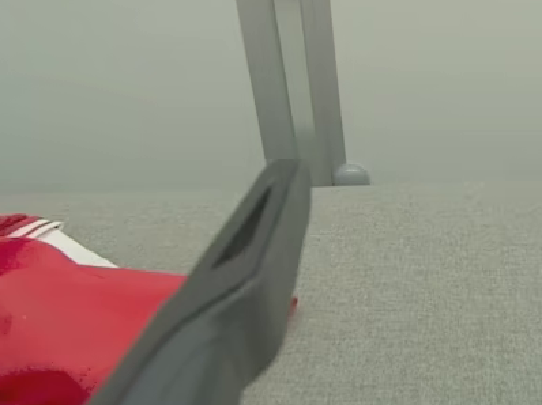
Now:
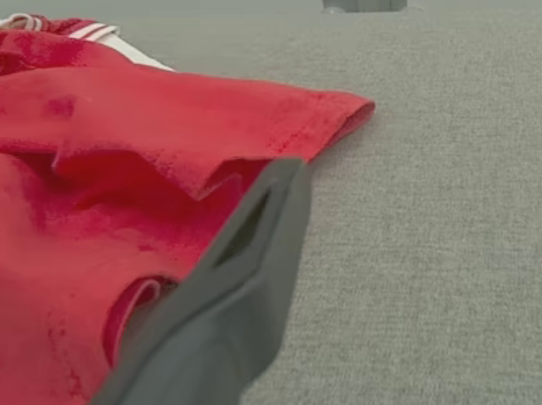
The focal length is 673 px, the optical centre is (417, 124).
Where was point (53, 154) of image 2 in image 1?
out of view
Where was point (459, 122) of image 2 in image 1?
[375, 315]
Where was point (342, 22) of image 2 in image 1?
hidden
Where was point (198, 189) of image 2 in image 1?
out of view
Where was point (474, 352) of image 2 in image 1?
out of view
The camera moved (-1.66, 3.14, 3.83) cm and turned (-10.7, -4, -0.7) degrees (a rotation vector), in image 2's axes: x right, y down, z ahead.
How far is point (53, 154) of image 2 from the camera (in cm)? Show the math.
Same point in image 1: out of view, so can't triangulate
Depth ≈ 24.0 cm
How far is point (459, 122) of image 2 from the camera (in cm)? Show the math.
Same point in image 1: (375, 315)
Lens distortion: small
Without the rotation = (375, 315) rotated by (10.7, 4, 0.7) degrees = (421, 184)
Shift in y = 184 − 122 = 62 px
Pixels from centre = 184 − 124 = 60 px
Depth = (focal length × move down − pixels from centre × move ahead) ÷ shift = (673 × 3.14 − 60 × 3.83) ÷ 62 = (2113.22 − 229.8) ÷ 62 = 1883.42 ÷ 62 = 30.4 cm
